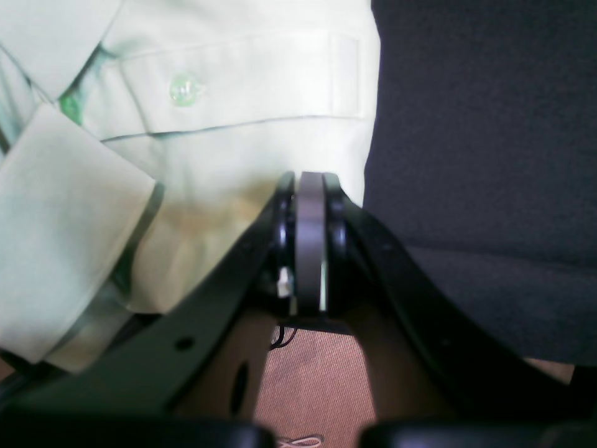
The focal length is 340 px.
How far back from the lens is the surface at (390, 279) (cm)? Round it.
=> Estimated at 7cm.
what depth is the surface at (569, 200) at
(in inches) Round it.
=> Approximately 7in.
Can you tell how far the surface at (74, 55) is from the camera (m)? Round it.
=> Around 0.16m.
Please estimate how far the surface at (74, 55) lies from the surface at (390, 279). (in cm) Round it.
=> My estimate is 17cm.
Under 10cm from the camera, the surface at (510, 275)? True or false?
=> False
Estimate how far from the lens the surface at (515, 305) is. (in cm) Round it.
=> I'd say 18cm.
